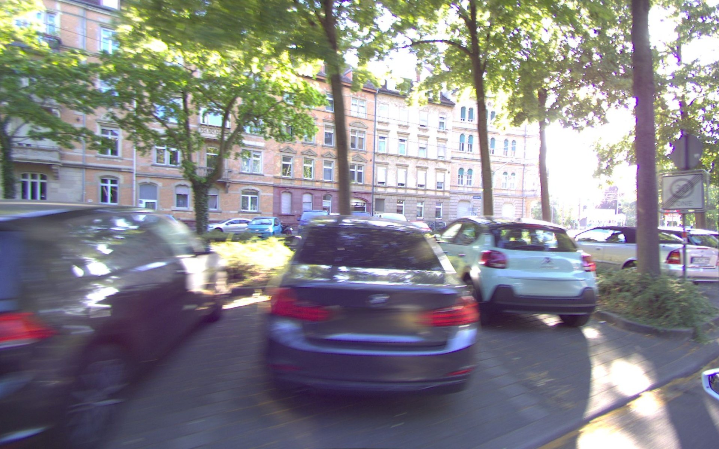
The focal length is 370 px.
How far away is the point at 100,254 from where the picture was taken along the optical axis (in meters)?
2.56

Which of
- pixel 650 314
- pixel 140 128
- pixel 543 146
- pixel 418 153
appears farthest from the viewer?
pixel 418 153

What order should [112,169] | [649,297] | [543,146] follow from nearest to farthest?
[649,297] → [543,146] → [112,169]

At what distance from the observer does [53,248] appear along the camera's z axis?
206cm

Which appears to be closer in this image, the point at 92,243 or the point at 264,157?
the point at 92,243

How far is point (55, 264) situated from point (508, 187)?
53.1 meters

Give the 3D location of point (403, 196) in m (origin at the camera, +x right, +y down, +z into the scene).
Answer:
(4.97, -3.50, 44.30)

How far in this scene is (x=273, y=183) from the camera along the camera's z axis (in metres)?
36.1

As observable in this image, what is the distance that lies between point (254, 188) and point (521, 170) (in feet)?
118

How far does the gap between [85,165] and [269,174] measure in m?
14.3

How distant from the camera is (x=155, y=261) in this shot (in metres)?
3.17

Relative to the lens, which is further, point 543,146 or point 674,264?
point 543,146

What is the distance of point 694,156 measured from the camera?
692 inches

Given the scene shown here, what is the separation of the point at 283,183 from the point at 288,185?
61 cm

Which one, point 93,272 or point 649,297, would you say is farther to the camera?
point 649,297

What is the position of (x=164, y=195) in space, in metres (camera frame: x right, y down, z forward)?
(-16.67, -2.58, 31.16)

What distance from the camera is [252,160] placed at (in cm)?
3564

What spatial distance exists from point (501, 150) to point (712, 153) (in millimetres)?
44580

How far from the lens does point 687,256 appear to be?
803 centimetres

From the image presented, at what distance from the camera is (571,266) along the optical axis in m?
4.87

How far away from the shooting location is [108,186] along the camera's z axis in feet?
96.1

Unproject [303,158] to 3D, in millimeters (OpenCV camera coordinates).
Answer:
(-6455, -7300, 40511)

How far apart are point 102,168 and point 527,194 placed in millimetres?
47860
